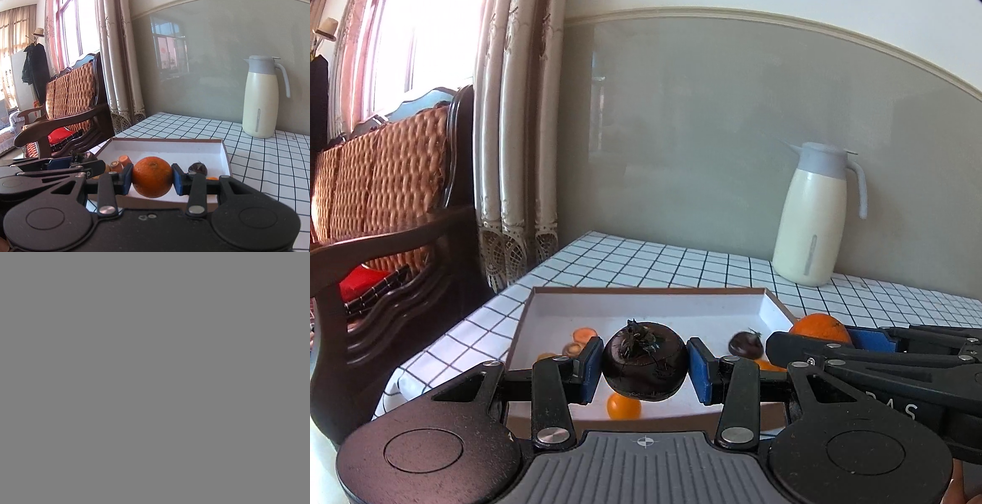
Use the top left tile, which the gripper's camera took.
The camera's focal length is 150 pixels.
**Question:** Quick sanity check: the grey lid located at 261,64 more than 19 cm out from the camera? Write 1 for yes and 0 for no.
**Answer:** 1

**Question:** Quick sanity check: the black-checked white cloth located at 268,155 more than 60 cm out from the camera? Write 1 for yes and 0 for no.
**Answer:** 0

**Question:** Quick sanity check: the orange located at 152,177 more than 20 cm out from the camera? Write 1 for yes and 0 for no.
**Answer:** 0

